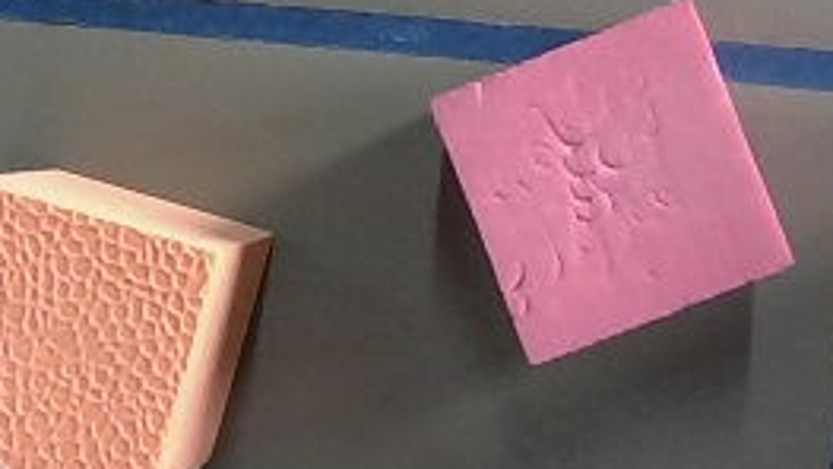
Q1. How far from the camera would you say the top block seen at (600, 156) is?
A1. 31.0 centimeters

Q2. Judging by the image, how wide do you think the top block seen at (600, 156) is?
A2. 5.9 centimeters

